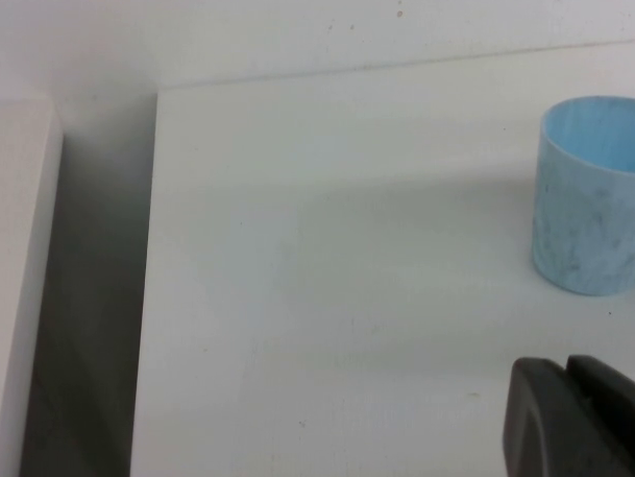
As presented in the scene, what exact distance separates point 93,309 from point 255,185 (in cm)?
36.5

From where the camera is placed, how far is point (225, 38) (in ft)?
1.83

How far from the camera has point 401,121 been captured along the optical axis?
51.6cm

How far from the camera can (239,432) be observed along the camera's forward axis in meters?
0.29

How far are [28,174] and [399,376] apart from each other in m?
0.32

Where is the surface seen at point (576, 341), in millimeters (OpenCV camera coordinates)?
(133, 53, 328)

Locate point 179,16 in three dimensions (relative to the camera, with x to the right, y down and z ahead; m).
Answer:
(-0.117, -0.189, 0.539)

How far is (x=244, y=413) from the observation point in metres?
0.30

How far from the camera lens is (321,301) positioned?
14.10 inches

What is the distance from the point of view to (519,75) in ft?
1.89

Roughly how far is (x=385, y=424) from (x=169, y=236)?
192mm

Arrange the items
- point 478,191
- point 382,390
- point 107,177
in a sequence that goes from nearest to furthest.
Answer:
point 382,390
point 478,191
point 107,177

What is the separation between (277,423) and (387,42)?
0.41 metres

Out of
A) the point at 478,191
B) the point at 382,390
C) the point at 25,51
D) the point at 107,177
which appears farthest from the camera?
the point at 107,177

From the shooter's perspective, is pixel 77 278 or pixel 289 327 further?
pixel 77 278

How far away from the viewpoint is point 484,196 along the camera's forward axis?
431 millimetres

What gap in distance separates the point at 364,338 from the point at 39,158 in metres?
0.31

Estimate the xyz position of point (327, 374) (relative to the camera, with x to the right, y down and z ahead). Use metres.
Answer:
(0.005, 0.069, 0.318)

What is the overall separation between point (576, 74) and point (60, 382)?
0.67 metres

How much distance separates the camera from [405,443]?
28.6 cm

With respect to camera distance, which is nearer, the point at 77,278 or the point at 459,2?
the point at 459,2

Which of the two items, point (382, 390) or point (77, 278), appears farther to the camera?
point (77, 278)

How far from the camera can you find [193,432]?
293 millimetres
